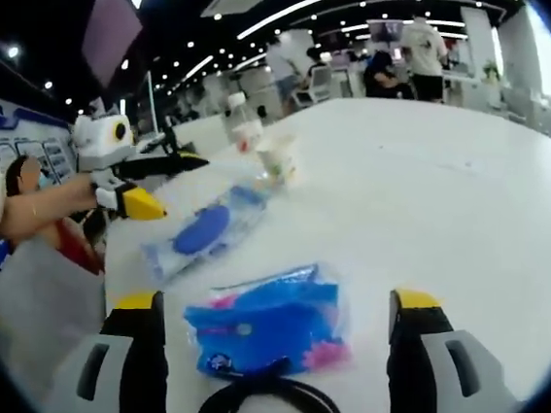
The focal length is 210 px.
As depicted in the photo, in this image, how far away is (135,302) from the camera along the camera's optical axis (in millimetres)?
77

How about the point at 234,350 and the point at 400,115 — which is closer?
the point at 234,350

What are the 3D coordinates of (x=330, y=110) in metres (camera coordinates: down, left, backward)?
(-0.399, -0.231, -0.770)

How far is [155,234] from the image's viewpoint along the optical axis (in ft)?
1.162

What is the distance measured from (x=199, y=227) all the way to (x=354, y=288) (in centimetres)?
23.6

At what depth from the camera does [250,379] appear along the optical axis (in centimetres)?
11.7

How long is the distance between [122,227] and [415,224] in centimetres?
61.3

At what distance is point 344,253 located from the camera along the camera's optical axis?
0.690 ft

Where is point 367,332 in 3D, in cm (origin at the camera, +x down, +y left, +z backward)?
(10.4, -7.6, -13.4)

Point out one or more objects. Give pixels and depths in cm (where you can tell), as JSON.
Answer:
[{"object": "clear bag", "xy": [202, 232]}, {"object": "cup", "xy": [275, 157], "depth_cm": 31.0}, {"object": "bottle", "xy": [244, 130], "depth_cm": 35.1}, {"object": "white tabletop", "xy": [464, 189]}, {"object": "blue packet", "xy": [265, 329], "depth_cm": 14.4}]

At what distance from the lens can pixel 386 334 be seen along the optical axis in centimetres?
12.6

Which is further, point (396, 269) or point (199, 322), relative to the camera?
point (396, 269)

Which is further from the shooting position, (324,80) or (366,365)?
(324,80)

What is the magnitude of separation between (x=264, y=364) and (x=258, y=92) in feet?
16.010

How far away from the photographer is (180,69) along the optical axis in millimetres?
3643

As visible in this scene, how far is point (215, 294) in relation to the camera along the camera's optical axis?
0.210m

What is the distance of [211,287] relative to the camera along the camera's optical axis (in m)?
0.221

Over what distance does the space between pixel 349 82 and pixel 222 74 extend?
2991 millimetres
